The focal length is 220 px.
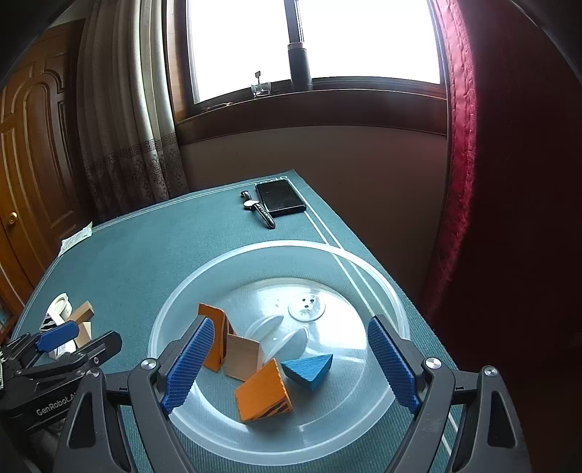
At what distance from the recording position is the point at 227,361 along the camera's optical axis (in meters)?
0.169

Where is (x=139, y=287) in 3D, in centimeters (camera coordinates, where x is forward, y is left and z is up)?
(27.1, 22.4, -4.5)

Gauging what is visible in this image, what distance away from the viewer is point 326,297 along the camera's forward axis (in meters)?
0.232

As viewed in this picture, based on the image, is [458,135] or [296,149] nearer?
[458,135]

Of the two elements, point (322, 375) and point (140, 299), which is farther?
point (140, 299)

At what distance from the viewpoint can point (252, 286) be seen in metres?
0.255

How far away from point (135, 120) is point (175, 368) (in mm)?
1075

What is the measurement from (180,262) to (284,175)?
1.203 feet

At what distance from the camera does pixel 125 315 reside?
9.03 inches

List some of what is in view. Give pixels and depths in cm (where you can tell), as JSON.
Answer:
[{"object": "tan wooden block", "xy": [242, 358], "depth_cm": 16.7}, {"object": "upright orange block", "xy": [219, 339]}, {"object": "tilted orange block", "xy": [262, 393], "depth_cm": 13.1}, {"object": "clear plastic bowl", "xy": [382, 291]}, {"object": "red curtain", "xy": [462, 145], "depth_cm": 32.3}, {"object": "blue wedge", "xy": [309, 367], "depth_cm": 14.2}]

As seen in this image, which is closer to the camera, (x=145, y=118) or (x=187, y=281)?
(x=187, y=281)

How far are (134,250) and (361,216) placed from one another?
2.133 ft

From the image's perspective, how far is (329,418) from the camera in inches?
5.26

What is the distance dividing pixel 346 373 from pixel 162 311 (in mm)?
181

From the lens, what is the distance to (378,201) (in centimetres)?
65.5

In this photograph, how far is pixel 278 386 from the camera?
12.5cm

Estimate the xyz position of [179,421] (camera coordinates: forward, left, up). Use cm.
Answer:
(10.6, 7.6, -11.1)

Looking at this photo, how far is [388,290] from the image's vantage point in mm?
190
